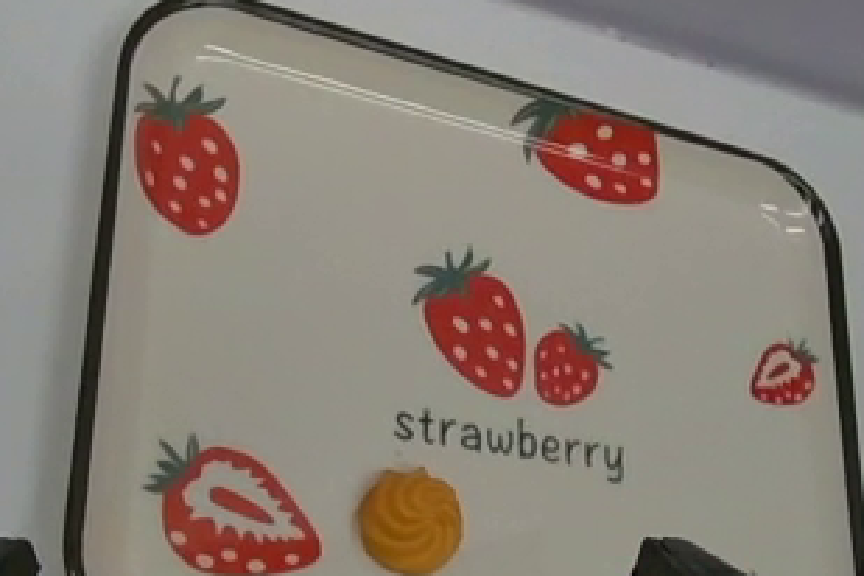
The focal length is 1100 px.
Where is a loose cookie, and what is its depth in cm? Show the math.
Pixel: (412, 524)
Opposite edges: (359, 522), (462, 522)
Size in pixels = 462 − 359 = 103 px
Actual size ≈ 4.0 cm
Depth = focal length × actual size / size in pixels = 1100 × 4.0 / 103 = 42.7 cm
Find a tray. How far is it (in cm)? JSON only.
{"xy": [104, 308], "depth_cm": 38.3}
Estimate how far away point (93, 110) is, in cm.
41.0
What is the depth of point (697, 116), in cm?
53.8
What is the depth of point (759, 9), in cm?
52.4
